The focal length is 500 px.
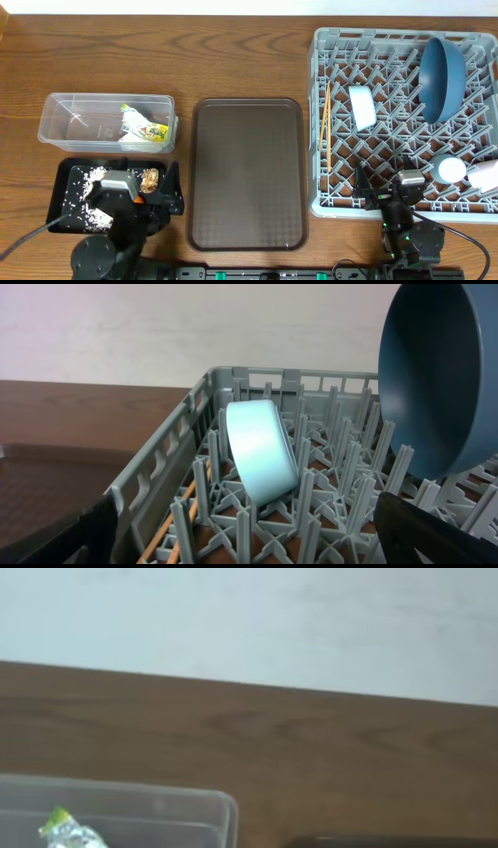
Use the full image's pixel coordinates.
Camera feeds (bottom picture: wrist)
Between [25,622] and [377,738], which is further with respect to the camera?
[25,622]

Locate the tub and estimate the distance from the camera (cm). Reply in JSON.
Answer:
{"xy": [31, 819], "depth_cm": 41.5}

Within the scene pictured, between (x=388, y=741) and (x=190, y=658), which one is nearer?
(x=388, y=741)

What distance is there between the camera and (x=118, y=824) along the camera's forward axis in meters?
0.412

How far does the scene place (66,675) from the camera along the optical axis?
705 mm

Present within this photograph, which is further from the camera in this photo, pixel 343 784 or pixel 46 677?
pixel 46 677

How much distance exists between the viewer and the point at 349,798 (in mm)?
537

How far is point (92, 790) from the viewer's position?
0.397 meters

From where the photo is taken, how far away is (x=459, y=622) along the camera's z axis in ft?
2.144

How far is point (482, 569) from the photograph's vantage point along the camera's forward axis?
61.1cm

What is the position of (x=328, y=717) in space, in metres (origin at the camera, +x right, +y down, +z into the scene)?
(0.109, 0.012, 0.666)

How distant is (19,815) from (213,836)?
0.146m

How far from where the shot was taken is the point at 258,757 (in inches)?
23.13

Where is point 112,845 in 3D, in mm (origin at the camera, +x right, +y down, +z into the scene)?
(-106, 111, 424)

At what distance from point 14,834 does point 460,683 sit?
0.584m

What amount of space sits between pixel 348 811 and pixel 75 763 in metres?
0.292

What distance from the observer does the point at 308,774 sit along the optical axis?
56.8 cm

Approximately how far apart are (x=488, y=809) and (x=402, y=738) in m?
0.148
